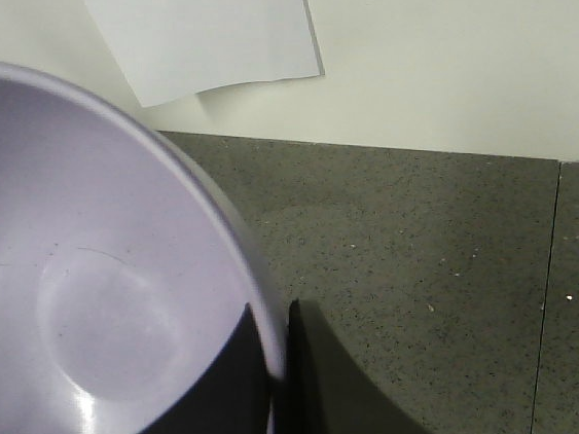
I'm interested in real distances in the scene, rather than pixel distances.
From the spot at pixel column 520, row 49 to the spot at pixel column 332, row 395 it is 17.4 inches.
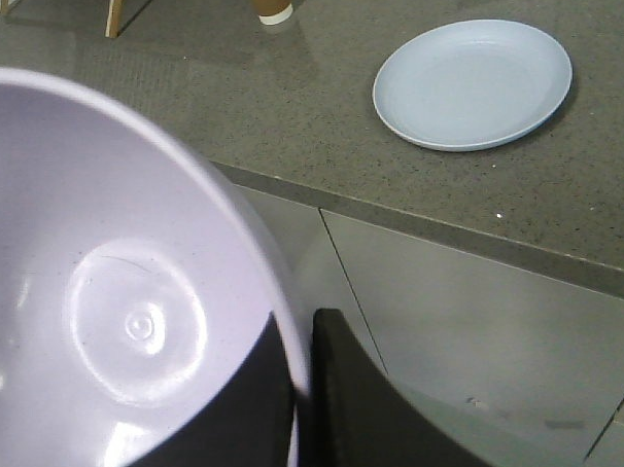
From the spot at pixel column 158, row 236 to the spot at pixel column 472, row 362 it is 30.3 inches.
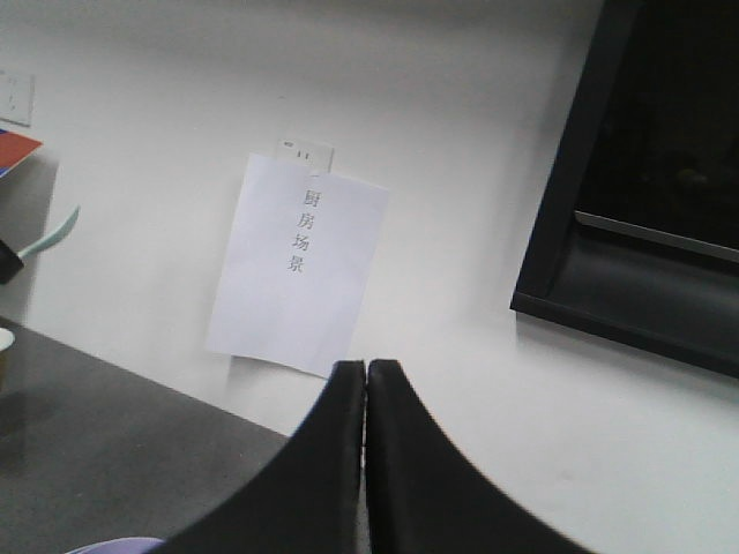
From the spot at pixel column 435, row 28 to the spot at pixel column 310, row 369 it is 19.5 inches.
